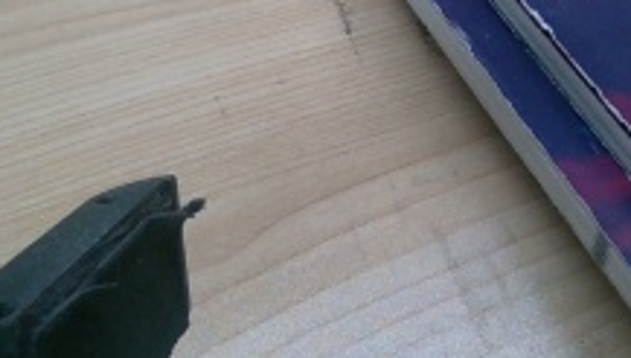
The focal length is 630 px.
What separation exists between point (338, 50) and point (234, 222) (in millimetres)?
62

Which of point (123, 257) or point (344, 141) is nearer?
point (123, 257)

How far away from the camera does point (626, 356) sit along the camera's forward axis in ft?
0.426

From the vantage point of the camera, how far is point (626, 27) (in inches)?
5.27

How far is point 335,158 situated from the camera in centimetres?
16.9

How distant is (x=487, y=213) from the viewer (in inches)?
6.04

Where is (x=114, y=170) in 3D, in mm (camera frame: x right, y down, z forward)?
(-54, -2, 179)

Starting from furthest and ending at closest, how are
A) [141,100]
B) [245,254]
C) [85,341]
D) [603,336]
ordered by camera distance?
1. [141,100]
2. [245,254]
3. [603,336]
4. [85,341]

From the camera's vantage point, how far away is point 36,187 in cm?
18.0

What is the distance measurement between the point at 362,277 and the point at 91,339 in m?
0.083

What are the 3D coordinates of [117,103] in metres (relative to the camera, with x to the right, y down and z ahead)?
(-0.057, -0.022, 0.192)

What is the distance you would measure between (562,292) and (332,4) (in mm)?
114

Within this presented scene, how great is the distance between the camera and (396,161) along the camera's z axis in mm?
166

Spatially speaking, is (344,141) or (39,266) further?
(344,141)

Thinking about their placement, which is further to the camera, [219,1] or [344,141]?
[219,1]

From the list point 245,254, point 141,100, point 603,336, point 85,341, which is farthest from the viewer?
point 141,100

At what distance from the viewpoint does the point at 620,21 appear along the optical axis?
135 millimetres

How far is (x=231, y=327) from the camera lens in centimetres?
15.0

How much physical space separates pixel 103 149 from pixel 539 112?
11.9cm

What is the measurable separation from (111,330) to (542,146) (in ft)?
0.296

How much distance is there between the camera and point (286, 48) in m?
0.193

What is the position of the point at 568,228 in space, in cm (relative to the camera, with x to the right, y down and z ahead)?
(6.2, 1.2, 14.8)

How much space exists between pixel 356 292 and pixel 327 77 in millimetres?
67
